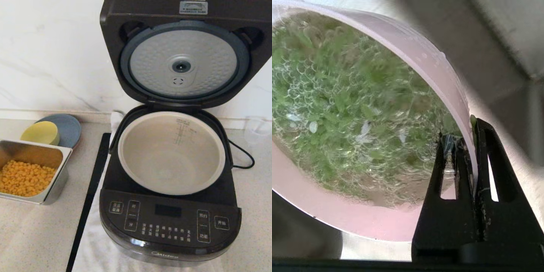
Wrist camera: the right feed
1. Distance between the surface at 319,194 and the pale pink bowl at 327,215 please
Roughly 1.7 centimeters.
2. What's the depth to the pale pink bowl at 327,215?
Roughly 18.8 centimeters.
3. 10 centimeters: is the surface at 348,80 farther than that from the camera?
Yes.
